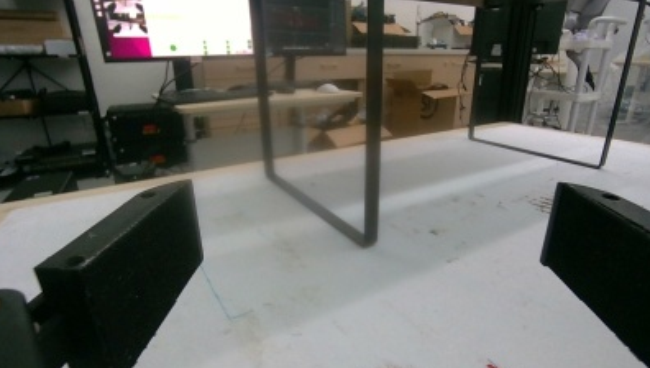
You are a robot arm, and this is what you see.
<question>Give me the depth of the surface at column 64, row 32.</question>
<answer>approximately 227.7 centimeters</answer>
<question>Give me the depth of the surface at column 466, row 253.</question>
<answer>approximately 25.3 centimeters</answer>
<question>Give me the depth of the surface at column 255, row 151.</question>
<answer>approximately 184.5 centimeters</answer>
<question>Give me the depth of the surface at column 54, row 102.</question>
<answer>approximately 237.7 centimeters</answer>
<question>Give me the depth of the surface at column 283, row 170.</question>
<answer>approximately 43.6 centimeters</answer>
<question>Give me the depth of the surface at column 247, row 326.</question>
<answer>approximately 18.9 centimeters</answer>
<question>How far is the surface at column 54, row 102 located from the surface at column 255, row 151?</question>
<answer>approximately 157.2 centimeters</answer>
